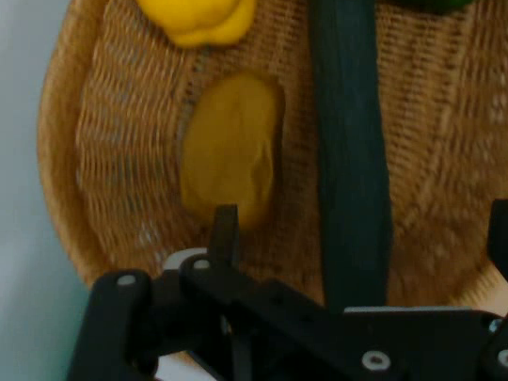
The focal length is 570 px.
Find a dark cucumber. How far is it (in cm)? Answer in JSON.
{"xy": [354, 169], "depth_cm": 26.3}
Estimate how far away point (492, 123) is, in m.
0.300
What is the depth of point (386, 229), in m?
0.260
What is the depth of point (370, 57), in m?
0.289
